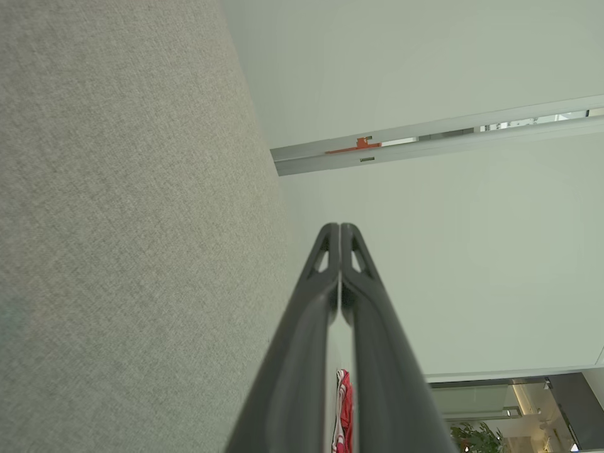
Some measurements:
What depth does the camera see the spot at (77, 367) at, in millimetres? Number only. 153
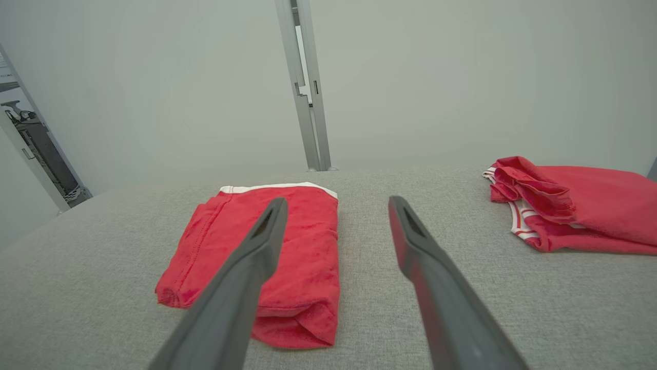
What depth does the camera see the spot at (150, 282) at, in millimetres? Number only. 281
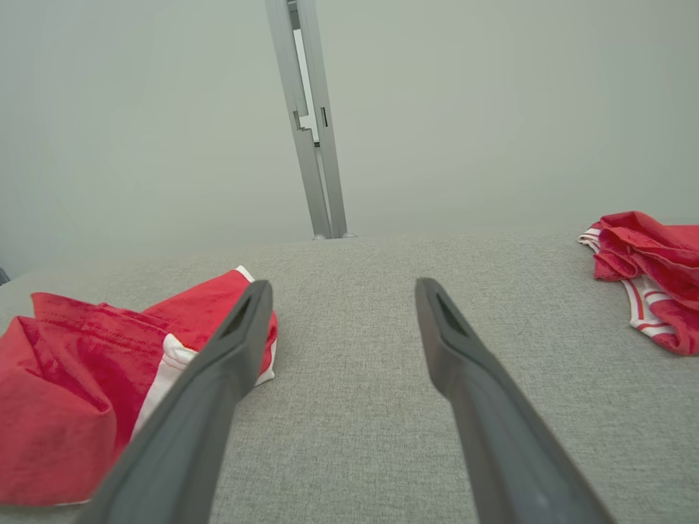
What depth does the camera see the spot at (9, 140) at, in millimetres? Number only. 771
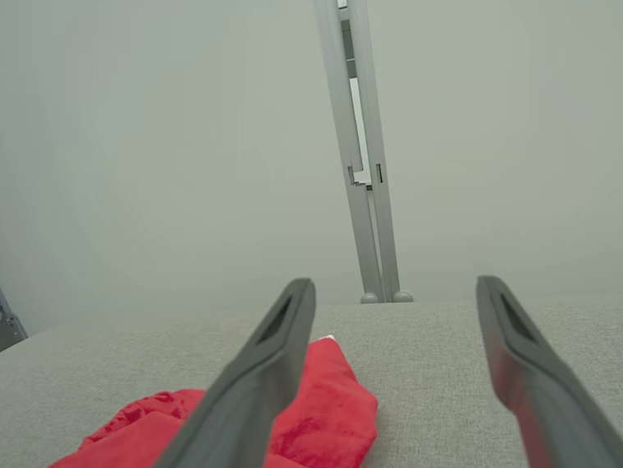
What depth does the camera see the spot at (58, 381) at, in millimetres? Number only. 481
